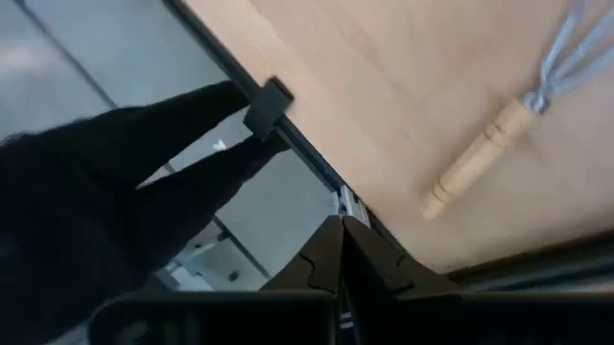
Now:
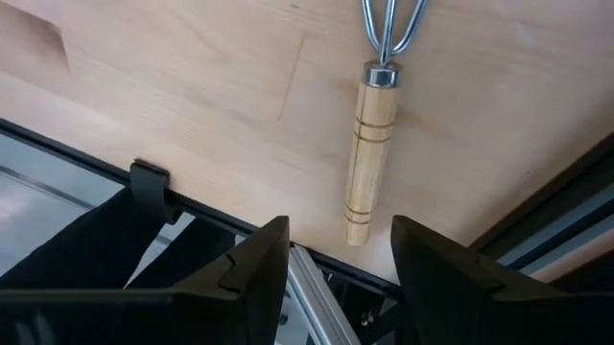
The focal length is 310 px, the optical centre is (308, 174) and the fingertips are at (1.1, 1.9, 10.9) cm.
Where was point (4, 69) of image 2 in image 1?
out of view
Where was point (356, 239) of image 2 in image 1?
[433, 212]
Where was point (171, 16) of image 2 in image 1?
out of view
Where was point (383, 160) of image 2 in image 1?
[492, 161]
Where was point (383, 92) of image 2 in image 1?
[529, 113]
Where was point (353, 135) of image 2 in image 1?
[481, 134]
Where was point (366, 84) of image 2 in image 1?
[521, 103]
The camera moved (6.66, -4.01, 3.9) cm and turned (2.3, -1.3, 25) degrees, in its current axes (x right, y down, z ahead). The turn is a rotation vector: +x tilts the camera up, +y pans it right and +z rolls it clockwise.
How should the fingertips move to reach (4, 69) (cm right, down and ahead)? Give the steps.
In image 1: out of view, so can't triangulate
Depth: about 18.7 cm
Right of the camera: about -18.6 cm
Down from the camera: about -6.4 cm
Offset = (right, down, depth) - fingertips = (-18.6, -6.4, 18.7) - (1.1, 1.9, 10.9) = (-19.7, -8.3, 7.8) cm
Would the fingertips close on that exact spot? no
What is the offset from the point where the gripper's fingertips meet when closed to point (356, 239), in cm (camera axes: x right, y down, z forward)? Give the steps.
In image 1: (433, 212)
Lens distortion: small
With the camera's turn undone = (433, 212) rotated by (-2.3, 1.3, -25) degrees = (448, 166)
Shift in x = 448 - 356 = 92 px
Pixels from centre = 448 - 308 = 140 px
Depth = (focal length * move right - pixels from centre * move ahead) / shift = (310 * 6.66 - 140 * 3.9) / 92 = (2064.6 - 546) / 92 = 1518.6 / 92 = 16.5 cm
Right of the camera = (x - centre x) * depth / focal length = (356 - 308) * 16.5 / 310 = 2.6 cm
Down from the camera = (y - centre y) * depth / focal length = (239 - 174) * 16.5 / 310 = 3.5 cm
Offset = (right, down, depth) - fingertips = (2.6, 3.5, 16.5) - (1.1, 1.9, 10.9) = (1.5, 1.6, 5.6) cm
Would the fingertips close on that exact spot? no
